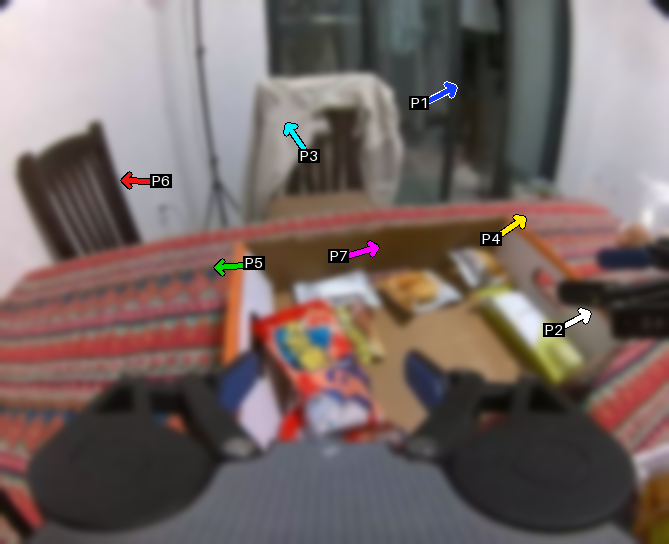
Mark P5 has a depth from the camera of 39.9 centimeters.
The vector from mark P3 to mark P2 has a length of 101.0 centimeters.
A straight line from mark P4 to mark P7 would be 35.9 centimeters long.
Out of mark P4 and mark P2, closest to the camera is mark P2.
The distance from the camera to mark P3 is 97.0 centimeters.
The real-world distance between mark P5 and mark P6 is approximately 89.2 centimeters.
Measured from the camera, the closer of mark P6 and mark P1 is mark P6.
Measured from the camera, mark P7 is 34.2 centimeters away.
